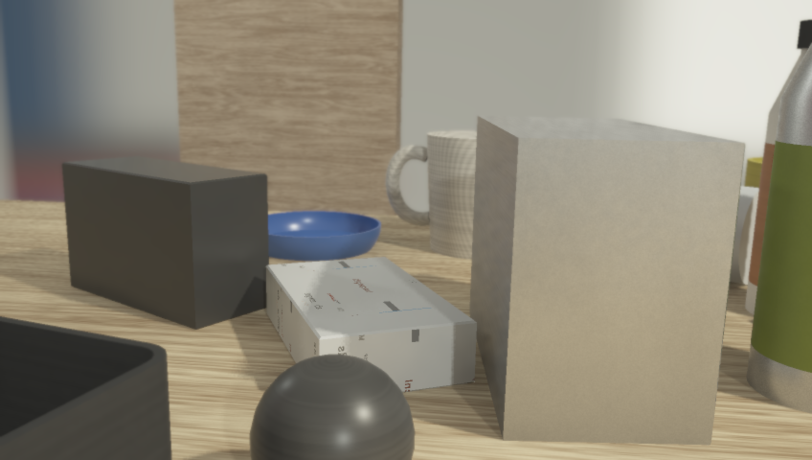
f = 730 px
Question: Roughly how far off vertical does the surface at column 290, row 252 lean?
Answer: 26°

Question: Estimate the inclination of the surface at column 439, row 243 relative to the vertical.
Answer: 4°

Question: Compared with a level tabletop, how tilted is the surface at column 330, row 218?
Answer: 79°

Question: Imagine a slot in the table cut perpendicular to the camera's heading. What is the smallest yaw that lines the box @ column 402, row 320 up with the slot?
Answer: 69°

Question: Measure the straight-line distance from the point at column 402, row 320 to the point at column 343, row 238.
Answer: 19 centimeters

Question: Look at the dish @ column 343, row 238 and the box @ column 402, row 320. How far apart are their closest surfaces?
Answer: 9 centimeters

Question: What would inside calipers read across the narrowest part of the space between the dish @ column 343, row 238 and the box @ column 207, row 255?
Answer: 7 centimeters

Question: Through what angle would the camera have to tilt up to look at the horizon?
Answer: 12°

